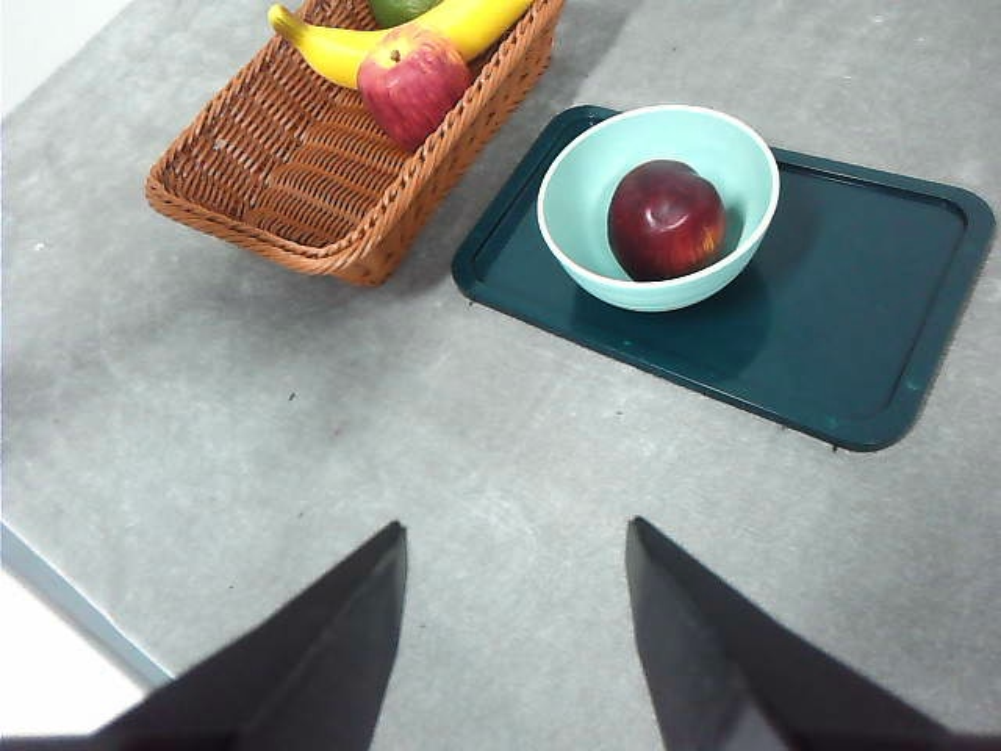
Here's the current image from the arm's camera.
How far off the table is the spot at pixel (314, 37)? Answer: 0.073 m
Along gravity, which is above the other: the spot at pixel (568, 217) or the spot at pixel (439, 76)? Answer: The spot at pixel (439, 76)
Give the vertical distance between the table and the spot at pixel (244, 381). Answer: 0.000 m
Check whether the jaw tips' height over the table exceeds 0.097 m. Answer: Yes
